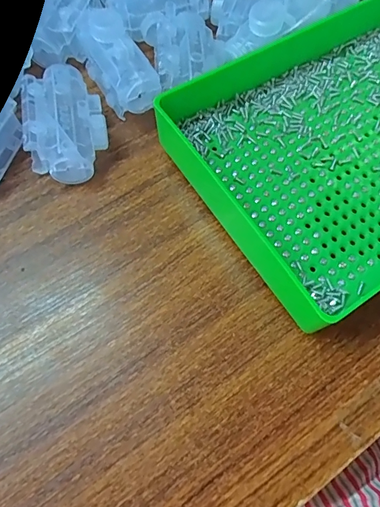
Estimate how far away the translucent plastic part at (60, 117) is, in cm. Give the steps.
Edges: (64, 63), (65, 184)
Real size ~ 7.1 cm
Apparent size = sqrt((65 - 64)**2 + (184 - 63)**2) = 121 px
Focal length ~ 400 px
Depth = focal length * real size / apparent size = 400 * 7.1 / 121 = 23.5 cm
